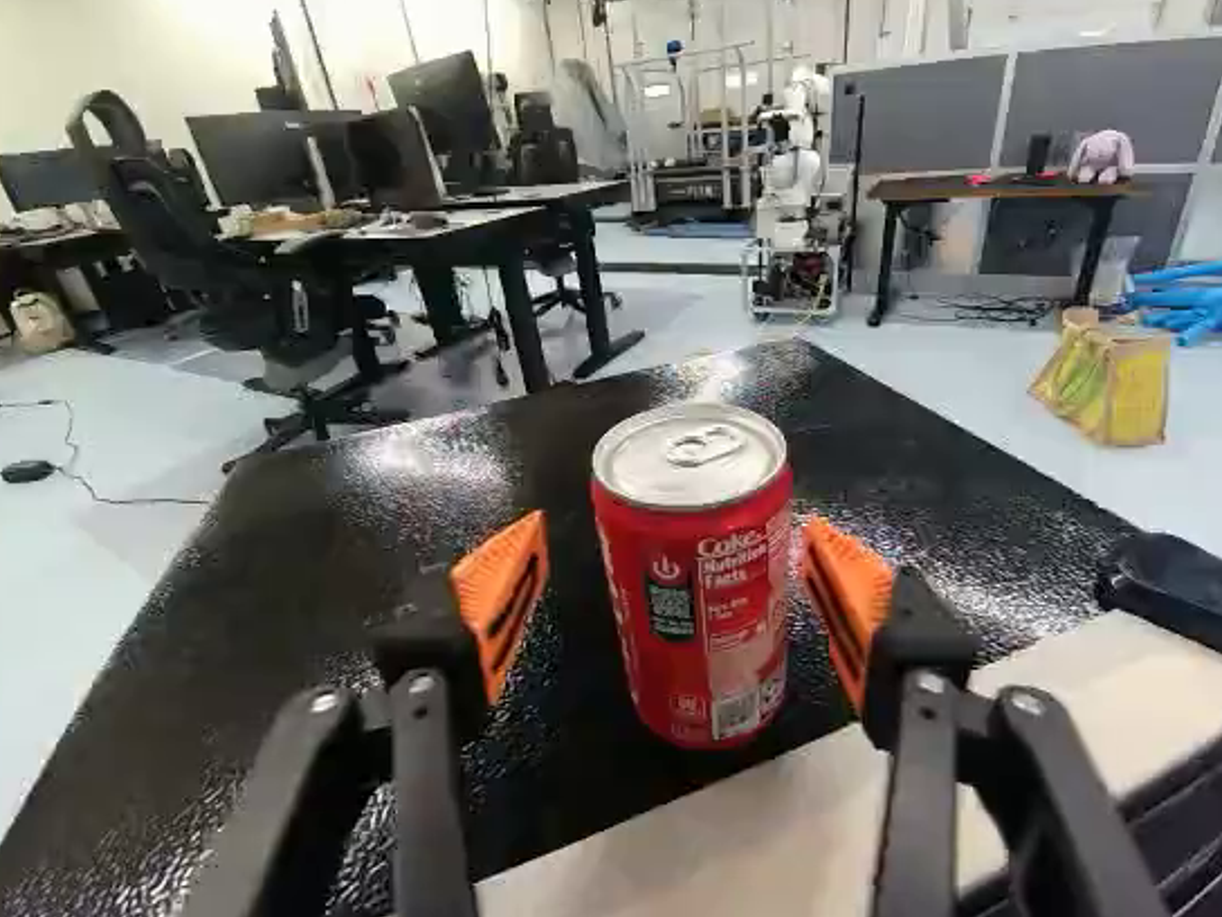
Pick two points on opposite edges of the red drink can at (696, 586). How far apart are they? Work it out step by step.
Actual size ~ 11.3 cm
Opposite edges: (687, 401), (705, 749)
Size in pixels = sqrt((705 - 687)**2 + (749 - 401)**2) = 348 px
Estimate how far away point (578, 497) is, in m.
0.320
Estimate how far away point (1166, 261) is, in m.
2.620
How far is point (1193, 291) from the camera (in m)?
2.384
